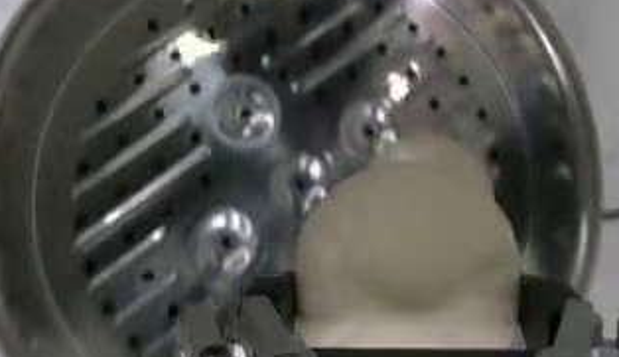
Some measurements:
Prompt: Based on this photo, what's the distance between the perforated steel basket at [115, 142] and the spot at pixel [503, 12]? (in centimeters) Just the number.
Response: 22.7

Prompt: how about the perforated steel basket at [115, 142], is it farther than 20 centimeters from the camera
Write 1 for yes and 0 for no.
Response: 1

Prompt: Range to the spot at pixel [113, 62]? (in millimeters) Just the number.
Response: 380

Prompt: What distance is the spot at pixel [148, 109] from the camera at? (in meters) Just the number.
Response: 0.380

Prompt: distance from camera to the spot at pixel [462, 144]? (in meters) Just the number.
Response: 0.372

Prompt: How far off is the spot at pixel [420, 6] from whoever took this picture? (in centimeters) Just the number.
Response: 39.4

